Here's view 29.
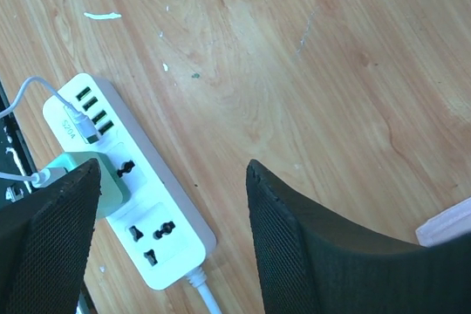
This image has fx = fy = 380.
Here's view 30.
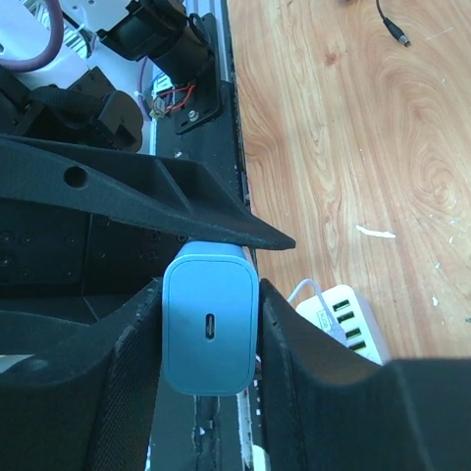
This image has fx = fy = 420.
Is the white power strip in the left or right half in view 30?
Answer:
right
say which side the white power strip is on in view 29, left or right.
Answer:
left
